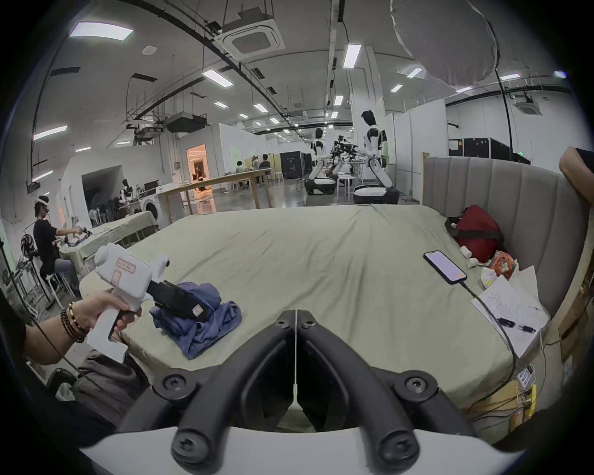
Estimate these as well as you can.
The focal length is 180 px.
- Which is closer to the camera if you compare pixel (441, 249) and pixel (144, 272)?
= pixel (144, 272)
- Which is closer to the camera if you compare pixel (147, 206) and pixel (282, 216)?
= pixel (282, 216)
- Which is closer to the camera if you compare pixel (291, 280) and pixel (340, 311)?
= pixel (340, 311)
- the camera and pixel (366, 321) more than 60 centimetres apart?
= no
- Give the 3D distance separating pixel (366, 321) and pixel (340, 311). In cm, please. Roughly is fine. Number only.
= 6
- Please estimate how far pixel (144, 272) lies from pixel (147, 206). In cm, please. Roughly is fine. Number only.
= 314
